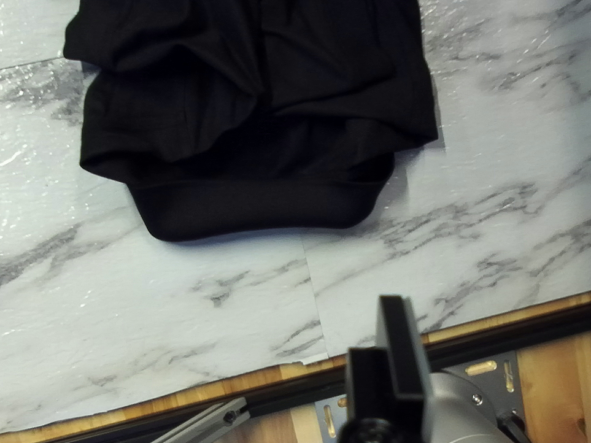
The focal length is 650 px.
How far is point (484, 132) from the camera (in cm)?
53.8
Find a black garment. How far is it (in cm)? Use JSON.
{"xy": [259, 96], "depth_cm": 47.2}
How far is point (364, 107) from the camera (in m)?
0.487
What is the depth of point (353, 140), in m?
0.488
